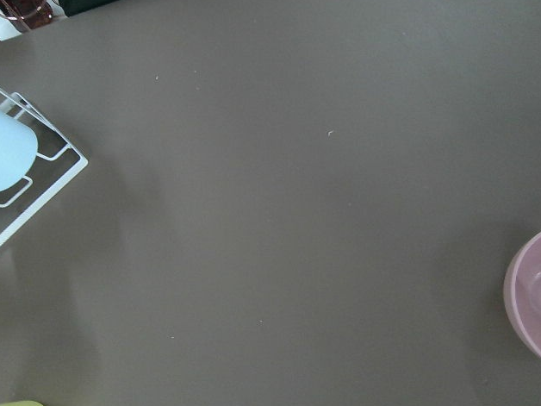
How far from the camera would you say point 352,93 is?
0.458m

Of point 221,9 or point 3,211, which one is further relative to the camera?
point 221,9

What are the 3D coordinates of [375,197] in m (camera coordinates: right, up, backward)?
(0.111, 0.005, -0.426)

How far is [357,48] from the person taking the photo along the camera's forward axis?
472 mm

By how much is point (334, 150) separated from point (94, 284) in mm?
295

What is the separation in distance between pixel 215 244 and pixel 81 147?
19.7 centimetres

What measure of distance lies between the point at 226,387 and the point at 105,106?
342 millimetres

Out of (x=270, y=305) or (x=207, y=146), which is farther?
(x=207, y=146)

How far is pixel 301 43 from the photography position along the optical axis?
479 mm

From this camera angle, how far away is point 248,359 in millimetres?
394

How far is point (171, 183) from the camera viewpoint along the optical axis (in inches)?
17.54

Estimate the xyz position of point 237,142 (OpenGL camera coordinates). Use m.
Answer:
(-0.037, 0.068, -0.452)

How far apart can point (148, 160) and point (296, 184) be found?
0.557 feet

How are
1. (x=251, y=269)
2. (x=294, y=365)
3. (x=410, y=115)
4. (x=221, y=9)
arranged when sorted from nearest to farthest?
(x=294, y=365) → (x=251, y=269) → (x=410, y=115) → (x=221, y=9)

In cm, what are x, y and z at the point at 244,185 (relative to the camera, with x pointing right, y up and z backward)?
(-2.9, 1.9, -43.9)

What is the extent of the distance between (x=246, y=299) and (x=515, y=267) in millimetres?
258

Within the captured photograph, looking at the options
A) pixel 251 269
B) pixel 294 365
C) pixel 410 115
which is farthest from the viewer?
pixel 410 115

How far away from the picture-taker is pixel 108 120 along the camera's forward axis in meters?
0.471

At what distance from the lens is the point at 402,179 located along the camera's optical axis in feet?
1.407

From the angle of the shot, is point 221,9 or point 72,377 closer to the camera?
point 72,377

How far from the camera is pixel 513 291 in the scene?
1.203ft

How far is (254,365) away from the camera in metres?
0.393

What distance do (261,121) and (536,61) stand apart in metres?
0.320
